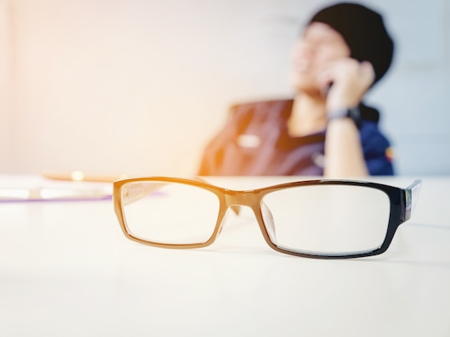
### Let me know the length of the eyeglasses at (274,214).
I'd guess 15.4 cm.

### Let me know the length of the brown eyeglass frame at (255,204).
I'd guess 13.6 cm.

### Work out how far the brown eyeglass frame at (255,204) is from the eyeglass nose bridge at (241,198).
roughly 0.7 cm

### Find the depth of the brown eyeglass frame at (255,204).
Approximately 31.0 cm.

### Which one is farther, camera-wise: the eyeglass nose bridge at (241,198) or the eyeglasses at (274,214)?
That would be the eyeglasses.

